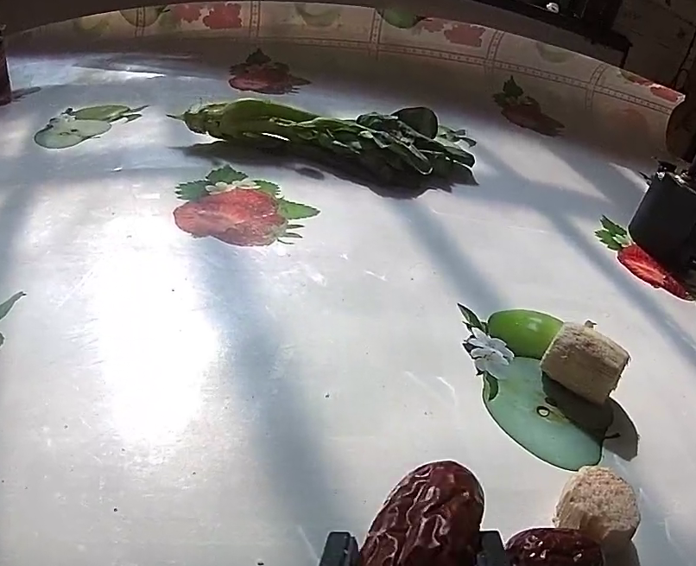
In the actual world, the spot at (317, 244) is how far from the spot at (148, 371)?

It comes to 10.7 cm.

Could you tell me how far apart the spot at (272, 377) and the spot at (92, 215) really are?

About 14.7 cm apart.

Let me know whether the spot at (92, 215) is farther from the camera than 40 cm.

No.

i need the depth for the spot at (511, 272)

Close to 26.6 cm.

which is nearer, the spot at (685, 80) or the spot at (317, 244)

The nearer one is the spot at (317, 244).

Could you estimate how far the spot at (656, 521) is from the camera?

Roughly 15.3 cm from the viewpoint.

